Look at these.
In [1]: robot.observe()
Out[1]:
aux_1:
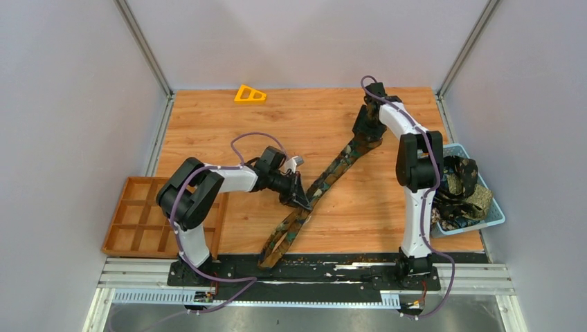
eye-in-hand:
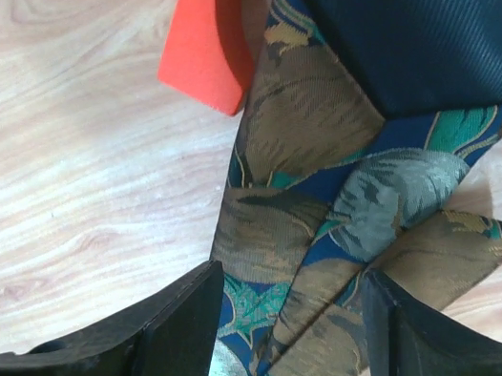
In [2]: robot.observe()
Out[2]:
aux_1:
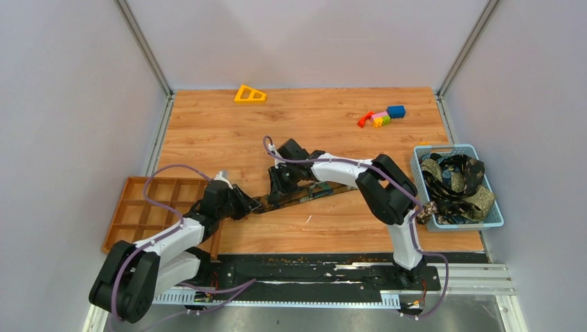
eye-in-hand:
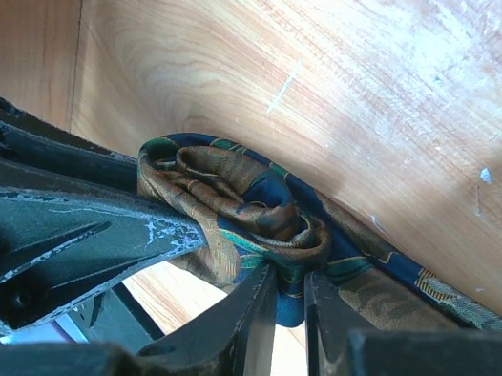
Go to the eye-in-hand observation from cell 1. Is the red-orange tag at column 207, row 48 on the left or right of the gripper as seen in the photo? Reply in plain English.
The answer is left.
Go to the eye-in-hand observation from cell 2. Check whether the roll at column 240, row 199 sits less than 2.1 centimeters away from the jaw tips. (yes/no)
No
